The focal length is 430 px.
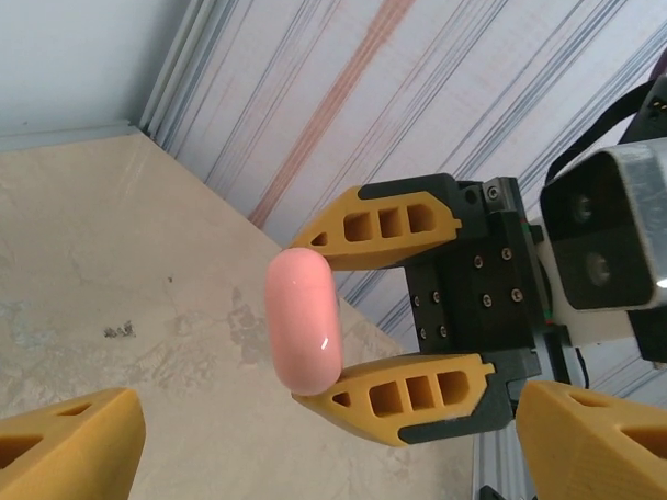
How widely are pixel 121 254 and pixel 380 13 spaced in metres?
0.477

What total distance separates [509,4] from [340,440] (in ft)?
1.907

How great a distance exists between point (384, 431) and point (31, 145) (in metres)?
0.592

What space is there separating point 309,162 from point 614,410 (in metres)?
0.659

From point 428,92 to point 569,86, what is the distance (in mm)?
183

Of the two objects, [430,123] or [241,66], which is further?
[241,66]

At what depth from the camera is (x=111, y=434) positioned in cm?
8.1

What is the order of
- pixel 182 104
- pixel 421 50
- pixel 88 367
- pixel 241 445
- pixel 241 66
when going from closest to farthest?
pixel 88 367, pixel 241 445, pixel 421 50, pixel 241 66, pixel 182 104

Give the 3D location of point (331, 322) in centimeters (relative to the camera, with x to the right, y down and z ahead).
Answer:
(0.0, 2.1, 12.4)

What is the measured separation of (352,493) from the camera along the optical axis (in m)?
0.434

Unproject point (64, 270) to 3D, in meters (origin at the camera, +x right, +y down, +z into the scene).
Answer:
(-0.275, 0.021, 0.426)

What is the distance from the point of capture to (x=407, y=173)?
667 millimetres

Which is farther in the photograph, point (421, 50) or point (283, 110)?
point (283, 110)

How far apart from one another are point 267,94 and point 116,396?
26.48 inches

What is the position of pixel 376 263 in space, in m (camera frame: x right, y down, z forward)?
(0.018, 0.006, 0.179)

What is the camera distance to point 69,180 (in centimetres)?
52.4

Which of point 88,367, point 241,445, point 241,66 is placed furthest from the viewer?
point 241,66

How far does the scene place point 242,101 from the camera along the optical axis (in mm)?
707

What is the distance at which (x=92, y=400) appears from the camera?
0.082m

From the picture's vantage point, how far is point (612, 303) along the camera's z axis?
0.121 meters

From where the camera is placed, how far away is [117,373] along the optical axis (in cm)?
38.1

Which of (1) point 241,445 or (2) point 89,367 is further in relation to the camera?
(1) point 241,445

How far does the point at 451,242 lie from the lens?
16.7cm
